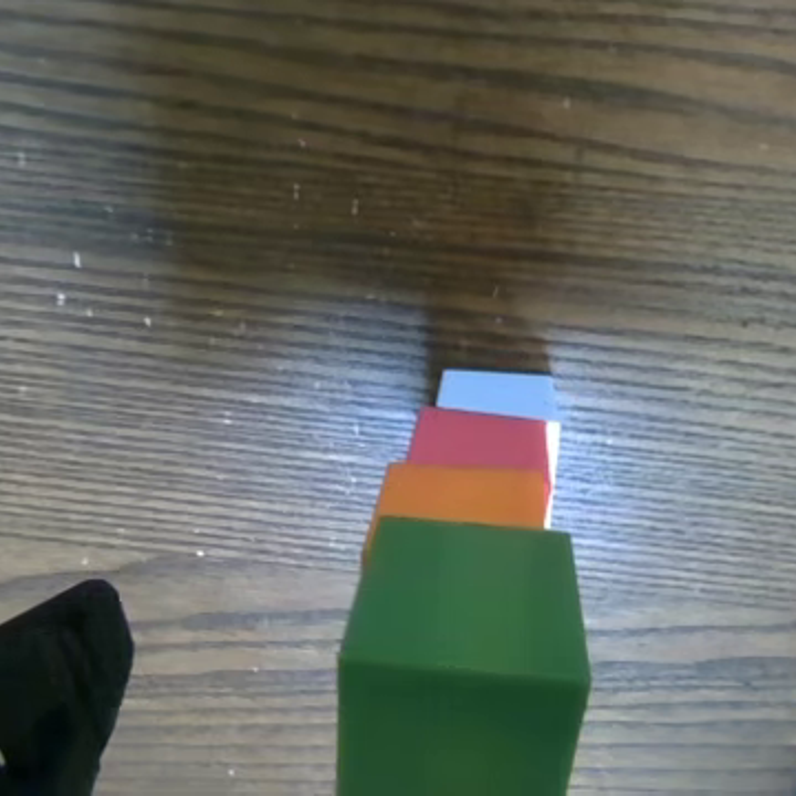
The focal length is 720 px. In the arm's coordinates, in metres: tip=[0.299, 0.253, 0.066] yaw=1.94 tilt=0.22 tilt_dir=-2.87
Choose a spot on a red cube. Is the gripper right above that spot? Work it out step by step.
Red cube: pixel (485, 438)
Going straight down, the gripper lands at: (477, 620)
Offset right in the image ≈ 0.000 m
Offset up in the image ≈ 0.009 m
Image right, in the arm's axes = (cos(yaw), sin(yaw)) = (cos(1.94), sin(1.94)) = (-0.361, 0.933)
Image up, in the arm's axes = (-sin(yaw), cos(yaw)) = (-0.933, -0.361)
Move = offset right * image right + offset up * image up = 0.000 * (-0.361, 0.933) + 0.009 * (-0.933, -0.361) = (-0.008, -0.003) m
New position = tip + move = (0.299, 0.253) + (-0.008, -0.003) = (0.291, 0.250) m
Distance to move = sqrt((-0.008)^2 + (-0.003)^2) = 0.009 m
Lined up (within 0.02 m)? 0.009 < 0.02, so yes
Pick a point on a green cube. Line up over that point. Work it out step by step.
Green cube: pixel (465, 653)
Going straight down, the gripper lands at: (477, 620)
Offset right in the image ≈ 0.000 m
Offset up in the image ≈ 0.011 m (as if seen from straight overhead; perspective puts the point's pixel below the landing spot)
Image right, in the arm's axes = (cos(yaw), sin(yaw)) = (cos(1.94), sin(1.94)) = (-0.361, 0.933)
Image up, in the arm's axes = (-sin(yaw), cos(yaw)) = (-0.933, -0.361)
Move = offset right * image right + offset up * image up = 0.000 * (-0.361, 0.933) + 0.011 * (-0.933, -0.361) = (-0.010, -0.004) m
New position = tip + move = (0.299, 0.253) + (-0.010, -0.004) = (0.289, 0.249) m
Distance to move = sqrt((-0.010)^2 + (-0.004)^2) = 0.011 m
Lined up before the move (within 0.02 m)? 0.011 < 0.02, so yes
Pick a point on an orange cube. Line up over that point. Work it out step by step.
Orange cube: pixel (465, 496)
Going straight down, the gripper lands at: (477, 620)
Offset right in the image ≈ -0.002 m
Offset up in the image ≈ 0.008 m
Image right, in the arm's axes = (cos(yaw), sin(yaw)) = (cos(1.94), sin(1.94)) = (-0.361, 0.933)
Image up, in the arm's axes = (-sin(yaw), cos(yaw)) = (-0.933, -0.361)
Move = offset right * image right + offset up * image up = -0.002 * (-0.361, 0.933) + 0.008 * (-0.933, -0.361) = (-0.007, -0.005) m
New position = tip + move = (0.299, 0.253) + (-0.007, -0.005) = (0.292, 0.248) m
Distance to move = sqrt((-0.007)^2 + (-0.005)^2) = 0.009 m
Lined up before the move (within 0.02 m)? 0.009 < 0.02, so yes
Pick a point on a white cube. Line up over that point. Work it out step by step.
White cube: pixel (496, 394)
Going straight down, the gripper lands at: (477, 620)
Offset right in the image ≈ 0.001 m
Offset up in the image ≈ 0.006 m
Image right, in the arm's axes = (cos(yaw), sin(yaw)) = (cos(1.94), sin(1.94)) = (-0.361, 0.933)
Image up, in the arm's axes = (-sin(yaw), cos(yaw)) = (-0.933, -0.361)
Move = offset right * image right + offset up * image up = 0.001 * (-0.361, 0.933) + 0.006 * (-0.933, -0.361) = (-0.006, -0.001) m
New position = tip + move = (0.299, 0.253) + (-0.006, -0.001) = (0.293, 0.252) m
Distance to move = sqrt((-0.006)^2 + (-0.001)^2) = 0.006 m
Lined up before the move (within 0.02 m)? 0.006 < 0.02, so yes
